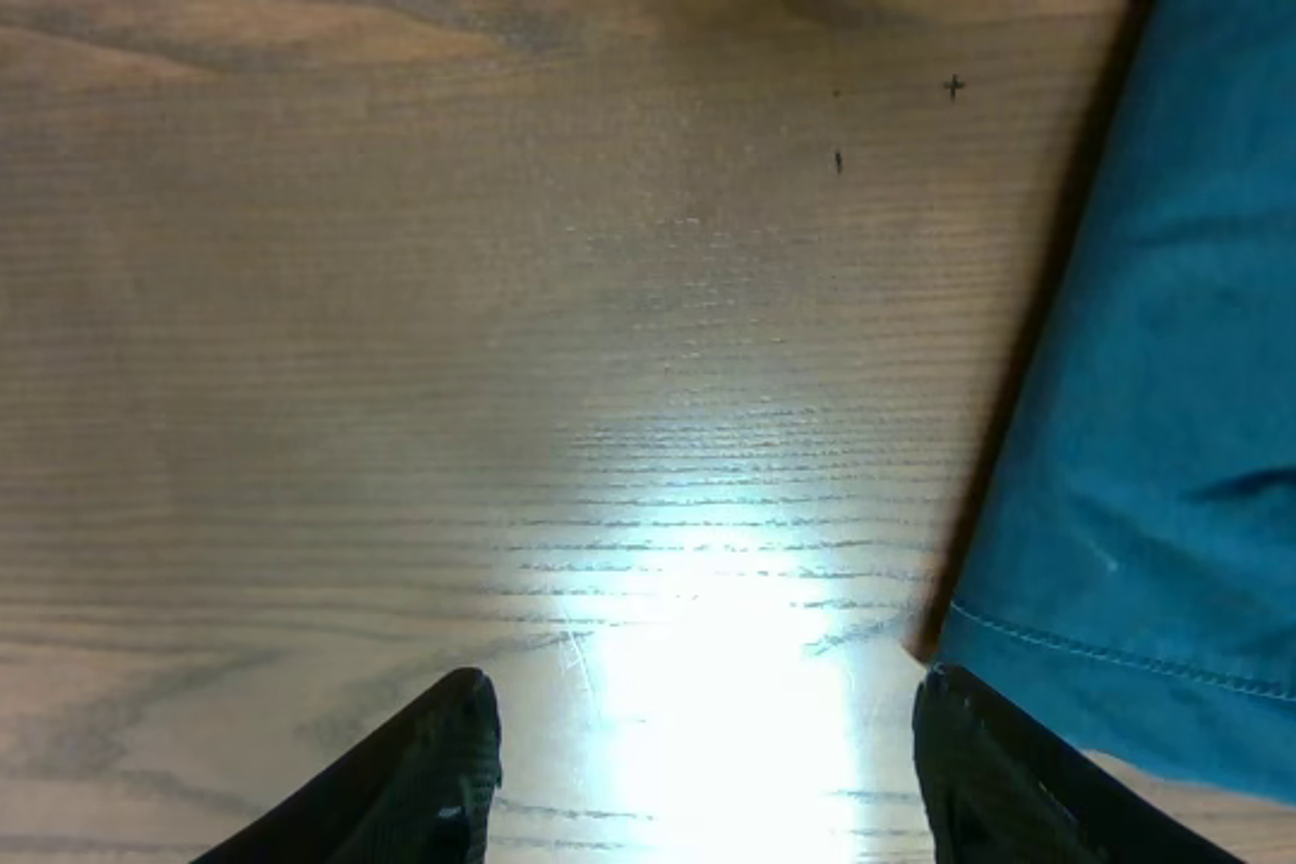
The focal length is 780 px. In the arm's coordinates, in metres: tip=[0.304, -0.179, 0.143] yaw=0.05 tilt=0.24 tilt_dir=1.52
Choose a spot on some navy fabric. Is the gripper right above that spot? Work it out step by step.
Navy fabric: at (1213, 610)
Where the gripper would land: (695, 436)
Error right in the picture ≈ 0.166 m
Error up in the picture ≈ -0.053 m
Picture right, in the arm's axes = (cos(yaw), sin(yaw)) = (cos(0.05), sin(0.05)) = (0.999, 0.050)
Picture up, in the arm's axes = (-sin(yaw), cos(yaw)) = (-0.050, 0.999)
Move = error right · picture right + error up · picture up = 0.166 · (0.999, 0.050) + (-0.053) · (-0.050, 0.999) = (0.168, -0.045) m
New position = tip + move = (0.304, -0.179) + (0.168, -0.045) = (0.472, -0.224) m
Length of the move = √(0.168² + (-0.045)²) = 0.174 m
Lined up (within 0.02 m)? 0.174 ≥ 0.02, so no
